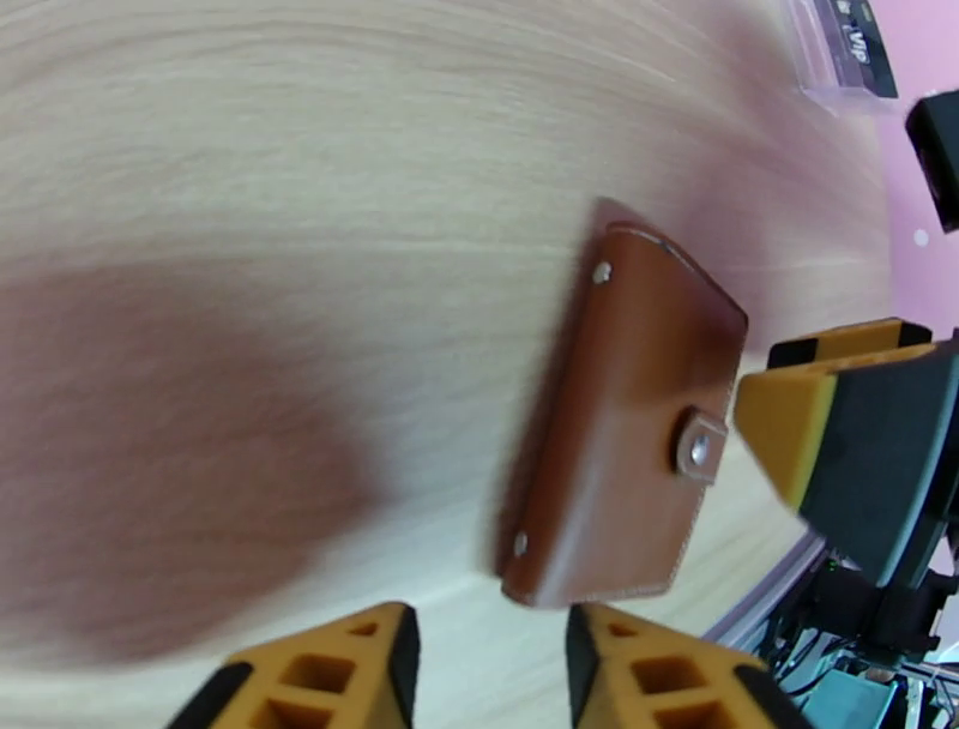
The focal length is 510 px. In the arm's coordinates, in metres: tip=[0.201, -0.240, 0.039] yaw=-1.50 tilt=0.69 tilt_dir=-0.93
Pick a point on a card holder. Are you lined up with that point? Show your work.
Card holder: pixel (623, 433)
Where the gripper would land, going straight down: (413, 557)
Gap right in the picture ~ 0.054 m
Gap up in the picture ~ 0.027 m
Picture right, in the arm's axes = (cos(yaw), sin(yaw)) = (cos(-1.50), sin(-1.50)) = (0.071, -0.997)
Picture up, in the arm's axes = (-sin(yaw), cos(yaw)) = (0.997, 0.071)
Move = gap right * picture right + gap up * picture up = 0.054 * (0.071, -0.997) + 0.027 * (0.997, 0.071) = (0.031, -0.052) m
Target = tip + move = (0.201, -0.240) + (0.031, -0.052) = (0.232, -0.292) m
Distance to move = sqrt(0.031**2 + (-0.052)**2) = 0.061 m
Lined up (within 0.02 m)? 0.061 >= 0.02, so no
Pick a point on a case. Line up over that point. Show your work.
Case: pixel (833, 53)
Where the gripper would land, going straight down: (413, 557)
Gap right in the picture ~ 0.285 m
Gap up in the picture ~ 0.253 m
Picture right, in the arm's axes = (cos(yaw), sin(yaw)) = (cos(-1.50), sin(-1.50)) = (0.071, -0.997)
Picture up, in the arm's axes = (-sin(yaw), cos(yaw)) = (0.997, 0.071)
Move = gap right * picture right + gap up * picture up = 0.285 * (0.071, -0.997) + 0.253 * (0.997, 0.071) = (0.272, -0.266) m
Target = tip + move = (0.201, -0.240) + (0.272, -0.266) = (0.473, -0.506) m
Distance to move = sqrt(0.272**2 + (-0.266)**2) = 0.380 m
Lined up before the move (within 0.02 m)? 0.380 >= 0.02, so no
